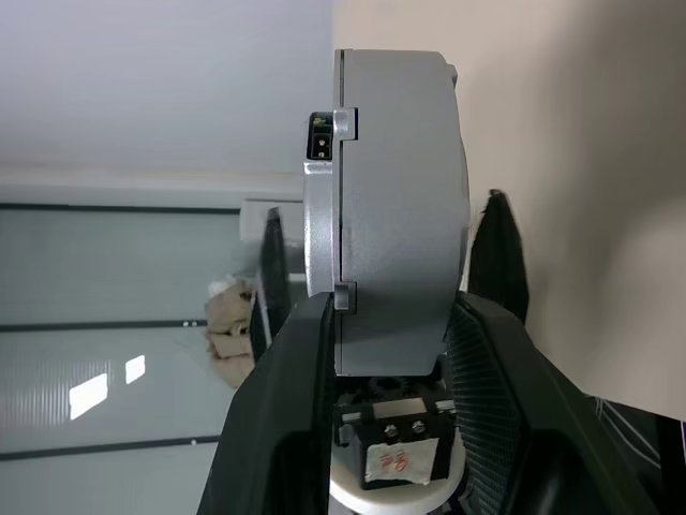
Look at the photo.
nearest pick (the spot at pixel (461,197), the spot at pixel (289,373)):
The spot at pixel (289,373).
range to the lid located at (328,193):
9.2cm.
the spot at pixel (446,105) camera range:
9.6cm.
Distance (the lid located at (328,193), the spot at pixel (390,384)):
9.0cm.
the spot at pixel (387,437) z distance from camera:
13.6cm.
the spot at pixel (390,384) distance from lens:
15.6cm.
